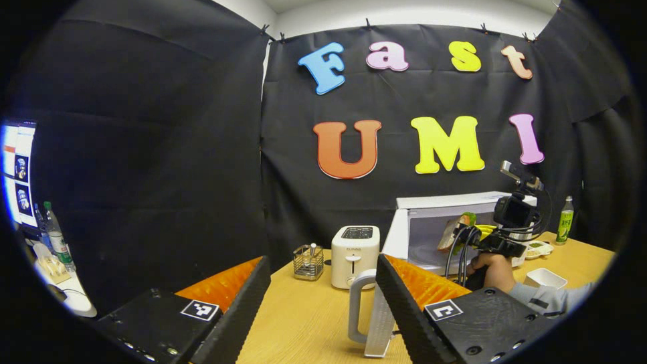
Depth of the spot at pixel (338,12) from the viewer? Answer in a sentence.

The estimated depth of the spot at pixel (338,12) from the camera is 1424 mm.

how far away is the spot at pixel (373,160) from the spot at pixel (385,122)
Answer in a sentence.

Measured point to point, the spot at pixel (385,122) and the spot at pixel (373,160) are 202 mm apart.

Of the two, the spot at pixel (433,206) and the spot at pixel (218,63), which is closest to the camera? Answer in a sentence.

Of the spot at pixel (433,206) and the spot at pixel (218,63), the shallower in depth is the spot at pixel (433,206).

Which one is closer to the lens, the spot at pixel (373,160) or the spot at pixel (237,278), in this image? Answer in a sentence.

Comparing the spot at pixel (373,160) with the spot at pixel (237,278), the nearer to the camera is the spot at pixel (237,278).

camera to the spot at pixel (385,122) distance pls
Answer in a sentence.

Along the camera's viewing axis, the spot at pixel (385,122) is 873 mm out.

